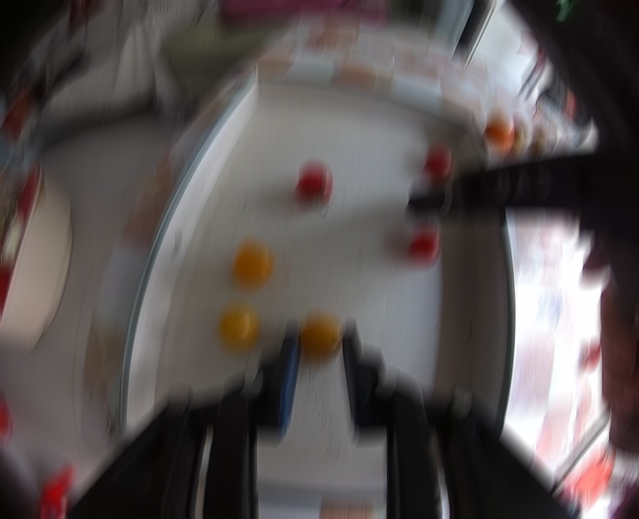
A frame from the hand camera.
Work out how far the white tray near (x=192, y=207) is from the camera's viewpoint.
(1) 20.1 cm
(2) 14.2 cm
2
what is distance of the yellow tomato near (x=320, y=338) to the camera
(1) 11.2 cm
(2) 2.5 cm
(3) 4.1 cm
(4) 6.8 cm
1
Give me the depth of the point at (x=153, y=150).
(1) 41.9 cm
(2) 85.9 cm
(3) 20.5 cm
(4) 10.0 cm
2
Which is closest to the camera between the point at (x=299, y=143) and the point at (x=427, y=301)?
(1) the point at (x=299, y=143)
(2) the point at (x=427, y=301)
2
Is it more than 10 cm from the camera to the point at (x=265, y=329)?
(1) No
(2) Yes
2
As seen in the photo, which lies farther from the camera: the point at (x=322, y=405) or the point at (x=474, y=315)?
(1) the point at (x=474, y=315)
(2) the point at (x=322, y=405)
1
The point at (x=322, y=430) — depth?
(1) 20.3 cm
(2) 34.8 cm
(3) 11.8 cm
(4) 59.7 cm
3
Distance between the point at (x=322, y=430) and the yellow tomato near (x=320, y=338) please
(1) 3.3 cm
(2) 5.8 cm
2
